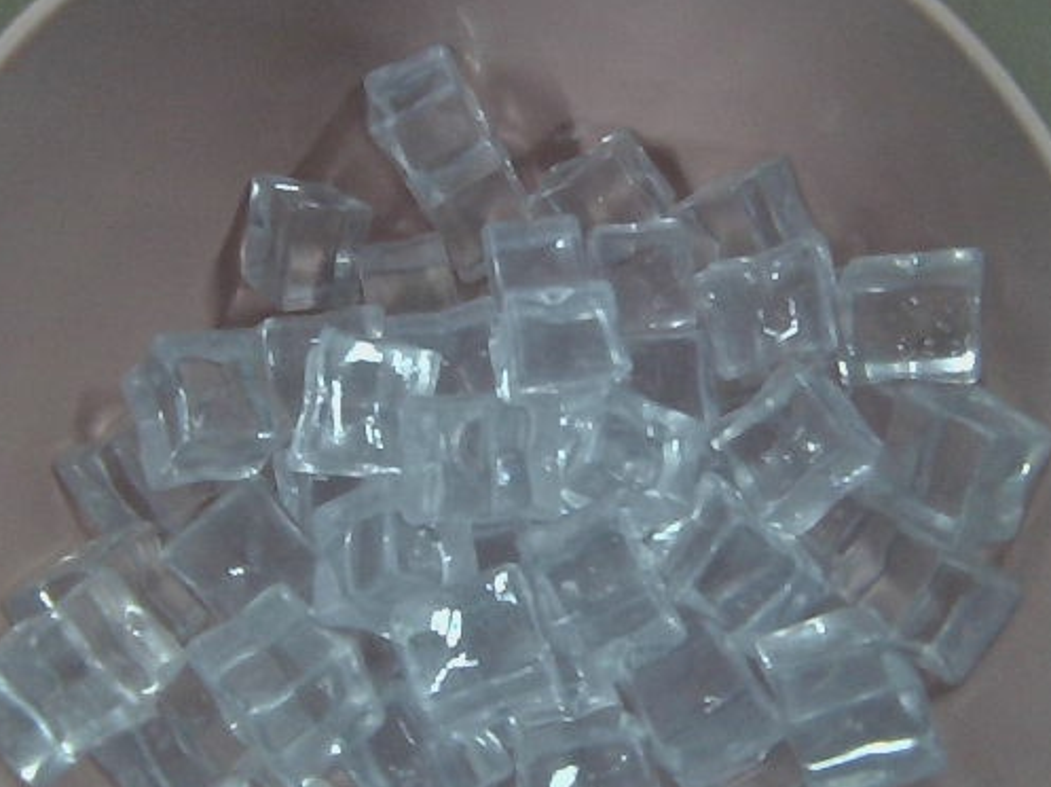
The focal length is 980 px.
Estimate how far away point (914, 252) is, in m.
0.193
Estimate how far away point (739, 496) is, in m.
0.189
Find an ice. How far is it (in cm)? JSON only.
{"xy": [303, 227], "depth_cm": 19.6}
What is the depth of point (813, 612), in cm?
18.2
